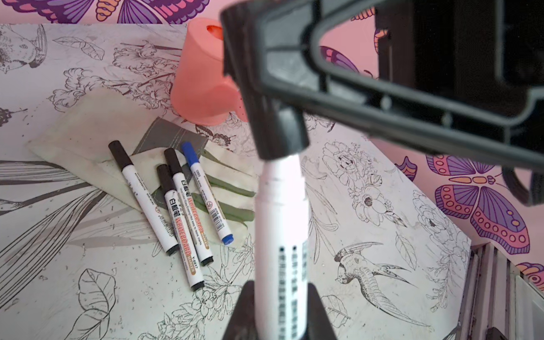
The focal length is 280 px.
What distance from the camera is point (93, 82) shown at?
0.390 metres

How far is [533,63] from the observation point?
64mm

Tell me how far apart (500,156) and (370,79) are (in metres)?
0.037

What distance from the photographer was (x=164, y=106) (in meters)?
0.421

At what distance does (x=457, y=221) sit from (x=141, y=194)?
0.640 meters

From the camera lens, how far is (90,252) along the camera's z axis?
0.277 meters

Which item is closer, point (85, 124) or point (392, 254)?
point (85, 124)

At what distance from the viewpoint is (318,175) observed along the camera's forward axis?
0.485 m

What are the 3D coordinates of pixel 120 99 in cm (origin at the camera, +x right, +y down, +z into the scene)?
(-20.7, -9.2, 38.0)

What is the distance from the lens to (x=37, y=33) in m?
0.395

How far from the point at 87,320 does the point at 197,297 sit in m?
0.092

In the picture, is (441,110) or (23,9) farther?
(23,9)

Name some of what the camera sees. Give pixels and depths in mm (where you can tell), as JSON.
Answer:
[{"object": "pale cloth", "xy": [76, 142], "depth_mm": 319}, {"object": "blue cap", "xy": [190, 153], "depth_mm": 368}, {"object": "black pen cap", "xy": [279, 137]}, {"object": "pink cup", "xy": [201, 77], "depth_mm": 371}]

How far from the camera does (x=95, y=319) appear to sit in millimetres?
252

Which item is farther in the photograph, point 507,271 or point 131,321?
point 507,271

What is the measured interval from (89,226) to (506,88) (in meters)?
0.334

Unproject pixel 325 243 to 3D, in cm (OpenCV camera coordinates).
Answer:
(7.5, 9.4, 40.7)

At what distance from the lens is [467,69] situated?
72 millimetres
